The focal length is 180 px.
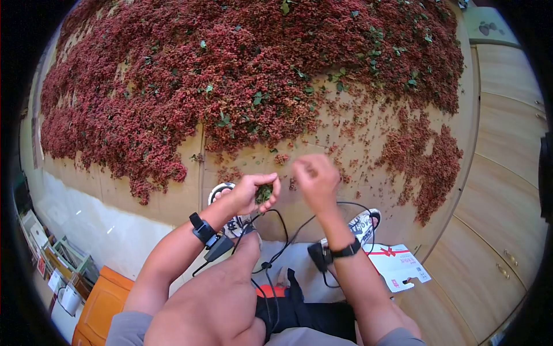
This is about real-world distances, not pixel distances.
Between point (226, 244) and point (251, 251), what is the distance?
12.9cm

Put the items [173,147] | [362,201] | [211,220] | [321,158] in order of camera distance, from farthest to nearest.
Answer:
1. [362,201]
2. [173,147]
3. [321,158]
4. [211,220]

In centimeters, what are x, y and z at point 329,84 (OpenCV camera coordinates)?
(12.7, -25.4, 42.4)

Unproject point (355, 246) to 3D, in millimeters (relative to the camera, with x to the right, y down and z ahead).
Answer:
(147, 138, 319)

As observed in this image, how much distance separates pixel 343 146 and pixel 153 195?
0.63 metres

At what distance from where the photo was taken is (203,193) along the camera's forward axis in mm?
485

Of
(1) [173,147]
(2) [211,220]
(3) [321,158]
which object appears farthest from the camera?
(1) [173,147]

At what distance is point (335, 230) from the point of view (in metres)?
0.33

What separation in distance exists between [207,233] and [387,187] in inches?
23.52

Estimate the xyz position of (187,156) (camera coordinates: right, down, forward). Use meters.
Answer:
(-0.268, -0.062, 0.448)

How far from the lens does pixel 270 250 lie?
1.956 ft

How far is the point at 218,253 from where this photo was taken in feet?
1.06

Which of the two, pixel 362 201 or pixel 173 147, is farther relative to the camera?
pixel 362 201

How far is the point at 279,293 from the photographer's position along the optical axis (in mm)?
488

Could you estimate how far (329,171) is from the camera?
0.34 m

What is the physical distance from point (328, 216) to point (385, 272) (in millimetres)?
435

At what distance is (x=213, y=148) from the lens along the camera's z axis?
1.410 ft

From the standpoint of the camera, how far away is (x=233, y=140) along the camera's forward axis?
438 millimetres

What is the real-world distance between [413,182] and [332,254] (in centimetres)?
50.8

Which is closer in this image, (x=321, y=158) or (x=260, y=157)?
(x=321, y=158)

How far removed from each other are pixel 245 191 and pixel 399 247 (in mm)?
819

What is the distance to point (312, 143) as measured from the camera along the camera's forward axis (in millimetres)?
479
